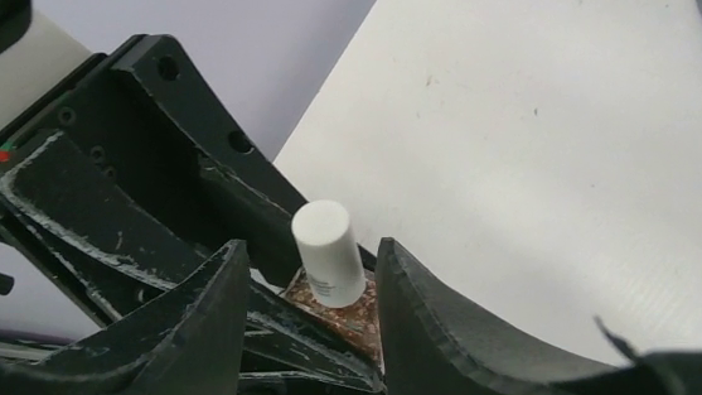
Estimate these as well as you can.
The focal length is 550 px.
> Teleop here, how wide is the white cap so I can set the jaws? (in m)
0.015 m.
